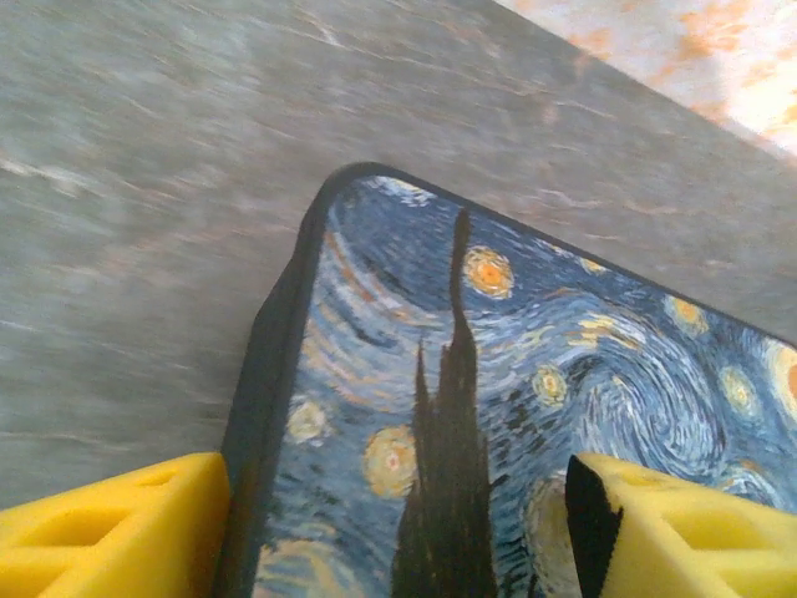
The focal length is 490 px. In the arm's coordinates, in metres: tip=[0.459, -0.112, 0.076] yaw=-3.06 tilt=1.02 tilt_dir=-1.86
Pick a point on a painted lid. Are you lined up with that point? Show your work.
Painted lid: at (498, 374)
Where the gripper would land if it went straight down: (398, 481)
Error right in the image ≈ 0.017 m
Error up in the image ≈ 0.020 m
Image right, in the arm's axes = (cos(yaw), sin(yaw)) = (cos(-3.06), sin(-3.06)) = (-0.997, -0.082)
Image up, in the arm's axes = (-sin(yaw), cos(yaw)) = (0.082, -0.997)
Move = error right × image right + error up × image up = 0.017 × (-0.997, -0.082) + 0.020 × (0.082, -0.997) = (-0.015, -0.021) m
Target = tip + move = (0.459, -0.112) + (-0.015, -0.021) = (0.444, -0.133) m
Length of the move = √((-0.015)² + (-0.021)²) = 0.026 m
Lined up (within 0.02 m)? 0.026 ≥ 0.02, so no
